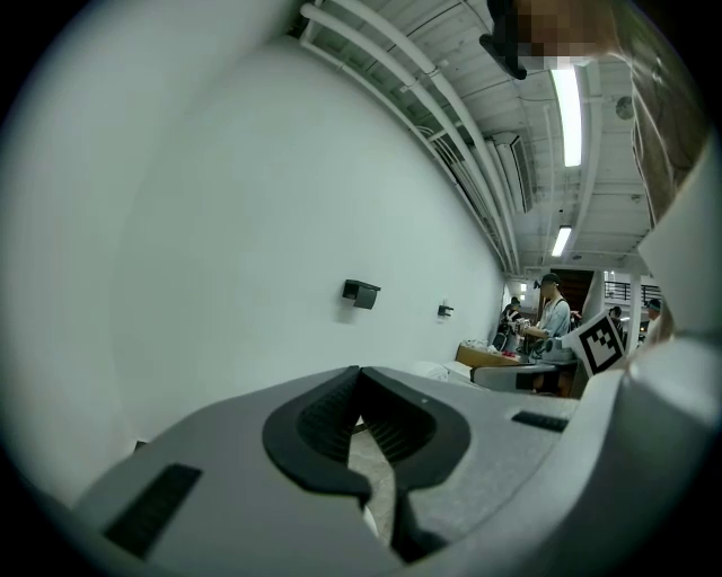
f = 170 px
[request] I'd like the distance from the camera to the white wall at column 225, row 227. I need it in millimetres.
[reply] approx. 552 mm
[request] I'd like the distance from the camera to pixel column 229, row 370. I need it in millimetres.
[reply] approx. 583 mm
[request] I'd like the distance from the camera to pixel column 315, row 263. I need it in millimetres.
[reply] approx. 807 mm
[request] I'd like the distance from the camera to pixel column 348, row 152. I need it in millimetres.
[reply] approx. 859 mm
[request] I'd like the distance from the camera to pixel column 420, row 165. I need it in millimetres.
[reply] approx. 1312 mm
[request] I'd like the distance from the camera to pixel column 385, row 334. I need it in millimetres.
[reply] approx. 1145 mm
